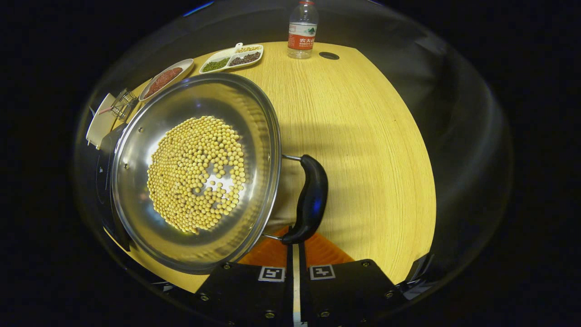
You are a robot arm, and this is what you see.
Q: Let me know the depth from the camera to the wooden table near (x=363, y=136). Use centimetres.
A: approximately 19.3 centimetres
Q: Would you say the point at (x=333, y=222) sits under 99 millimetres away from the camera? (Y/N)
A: N
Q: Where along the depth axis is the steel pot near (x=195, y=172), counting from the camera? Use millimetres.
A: approximately 172 millimetres
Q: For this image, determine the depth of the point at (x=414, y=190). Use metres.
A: approximately 0.166 metres
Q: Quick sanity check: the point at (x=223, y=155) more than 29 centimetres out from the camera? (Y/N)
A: N
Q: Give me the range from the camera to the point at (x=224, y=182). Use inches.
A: approximately 6.7 inches
